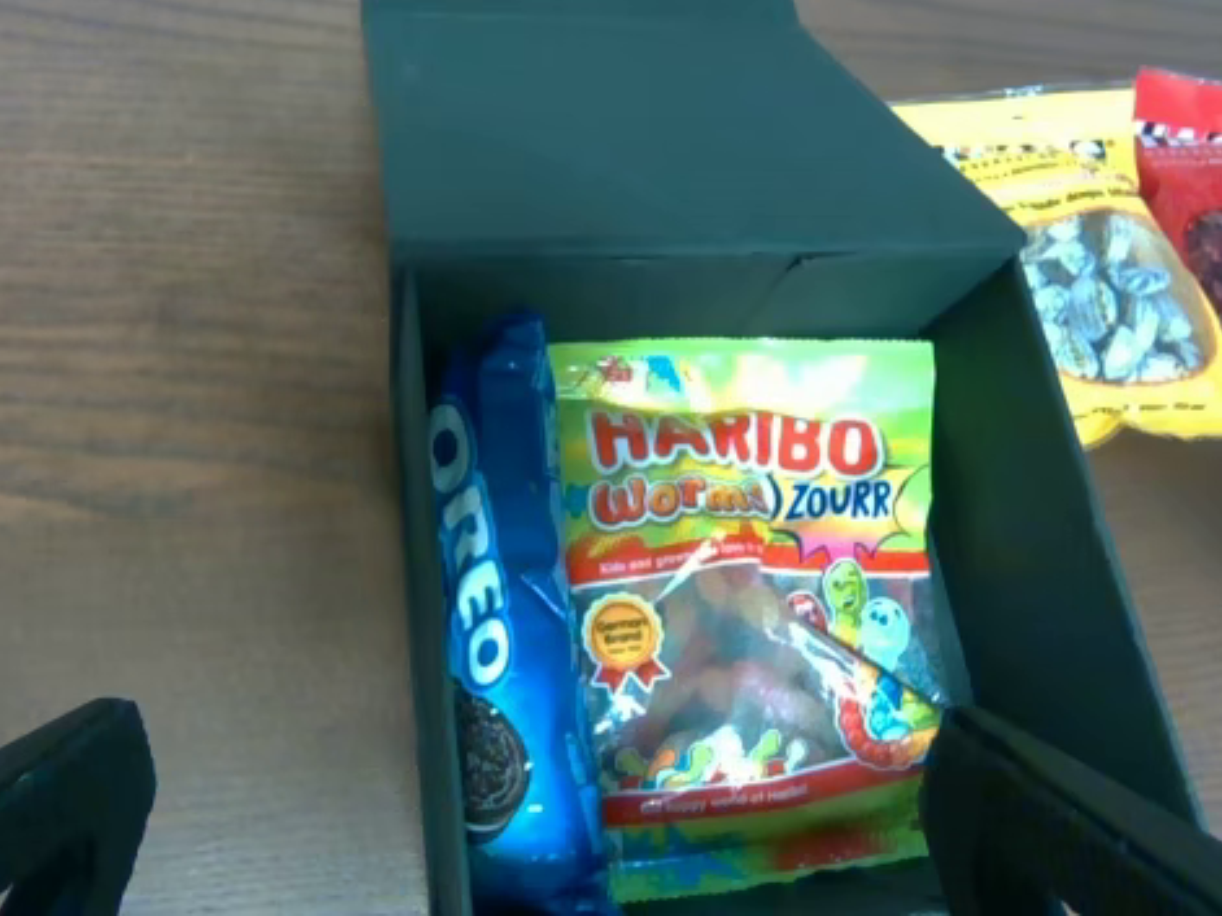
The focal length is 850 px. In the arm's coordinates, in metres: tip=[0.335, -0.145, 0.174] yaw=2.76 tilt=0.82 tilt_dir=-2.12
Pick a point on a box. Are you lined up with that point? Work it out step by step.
Box: at (655, 175)
Where the gripper would land if it went straight down: (443, 753)
Offset right in the image ~ 0.061 m
Offset up in the image ~ 0.179 m
Image right, in the arm's axes = (cos(yaw), sin(yaw)) = (cos(2.76), sin(2.76)) = (-0.928, 0.372)
Image up, in the arm's axes = (-sin(yaw), cos(yaw)) = (-0.372, -0.928)
Move = offset right * image right + offset up * image up = 0.061 * (-0.928, 0.372) + 0.179 * (-0.372, -0.928) = (-0.123, -0.143) m
New position = tip + move = (0.335, -0.145) + (-0.123, -0.143) = (0.212, -0.288) m
Length of the move = sqrt((-0.123)**2 + (-0.143)**2) = 0.189 m
Lined up (within 0.02 m)? 0.189 >= 0.02, so no
